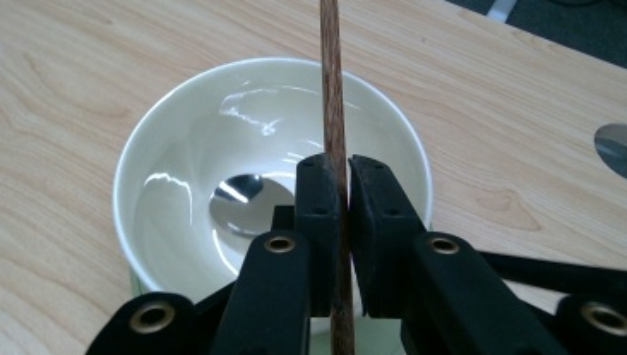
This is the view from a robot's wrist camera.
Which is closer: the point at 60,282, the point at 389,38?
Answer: The point at 60,282 is nearer.
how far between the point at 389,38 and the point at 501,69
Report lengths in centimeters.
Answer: Roughly 8.7cm.
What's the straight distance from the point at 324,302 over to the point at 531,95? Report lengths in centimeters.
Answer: Looks like 26.1cm.
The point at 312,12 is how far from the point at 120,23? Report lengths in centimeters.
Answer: Looks like 15.0cm.
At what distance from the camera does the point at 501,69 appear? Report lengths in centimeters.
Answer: Depth: 28.2cm.
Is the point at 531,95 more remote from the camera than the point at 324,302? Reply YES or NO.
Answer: YES
